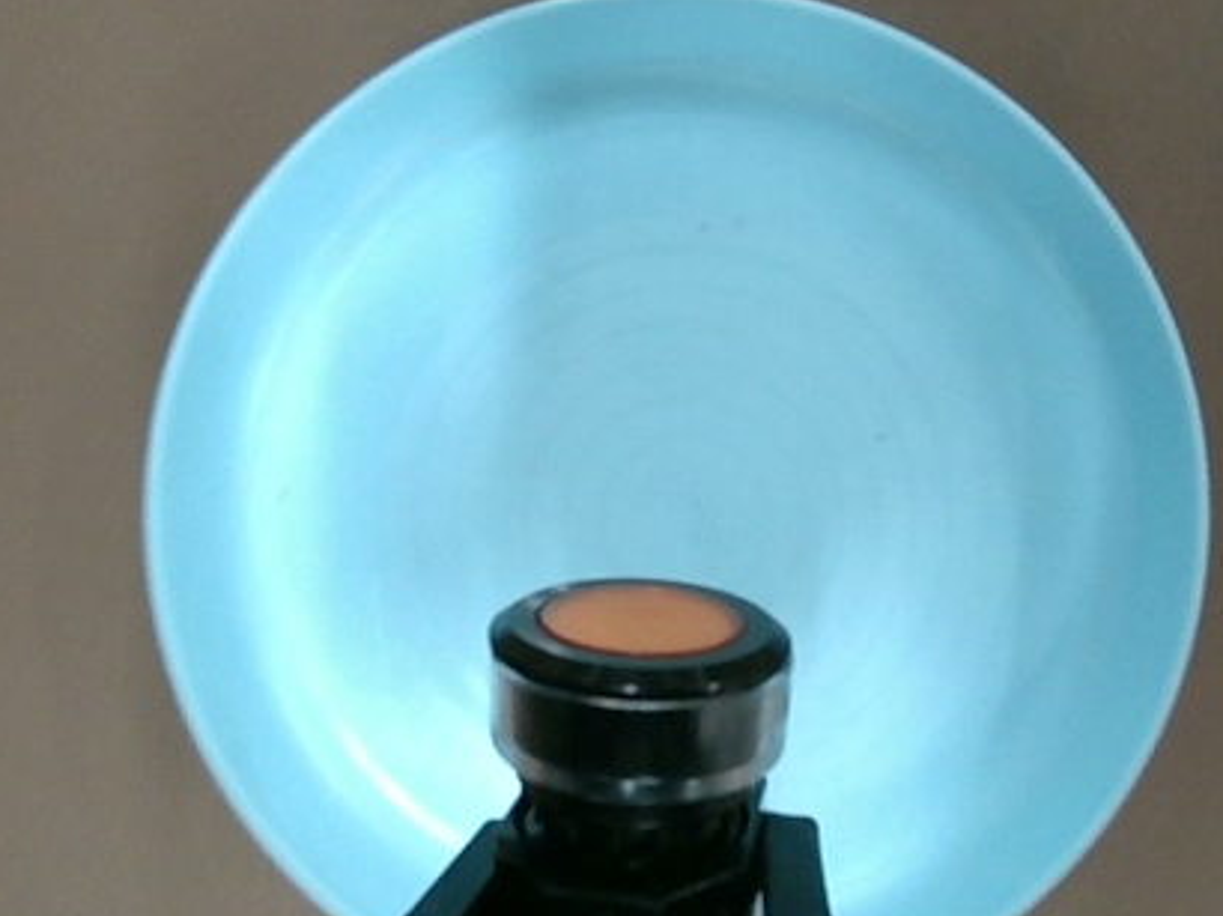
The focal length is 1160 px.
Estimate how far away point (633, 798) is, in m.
0.124
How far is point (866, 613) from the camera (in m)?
0.218
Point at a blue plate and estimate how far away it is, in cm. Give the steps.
Position in the image: (705, 284)
Opposite edges: (153, 431), (1206, 495)
Apparent size = √((1206 − 153)² + (495 − 431)²) = 1055 px
True size ≈ 18.6 cm
Distance = focal length × true size / apparent size = 1160 × 18.6 / 1055 = 20.5 cm
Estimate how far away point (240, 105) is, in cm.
21.3
